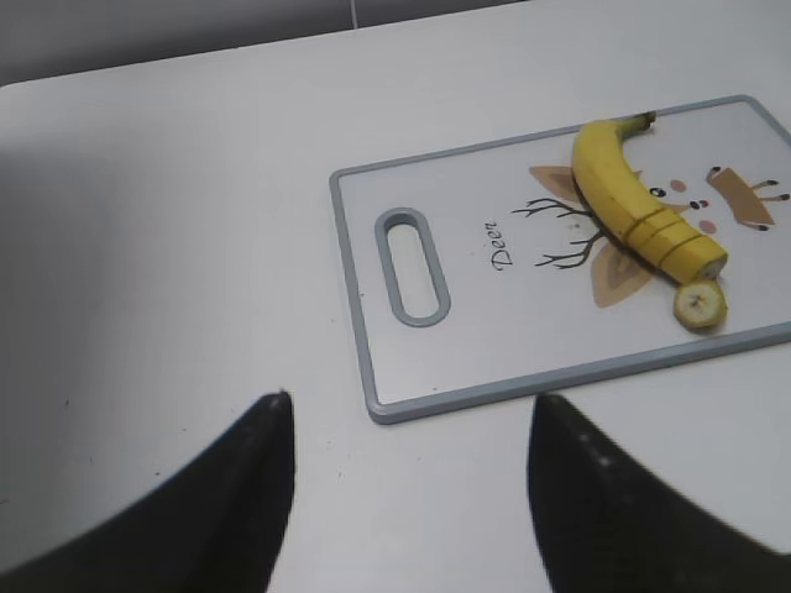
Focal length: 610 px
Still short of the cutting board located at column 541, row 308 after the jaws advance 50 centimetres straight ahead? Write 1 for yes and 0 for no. 0
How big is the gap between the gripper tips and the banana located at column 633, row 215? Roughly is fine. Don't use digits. thirty-two centimetres
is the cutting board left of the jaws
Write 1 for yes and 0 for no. 0
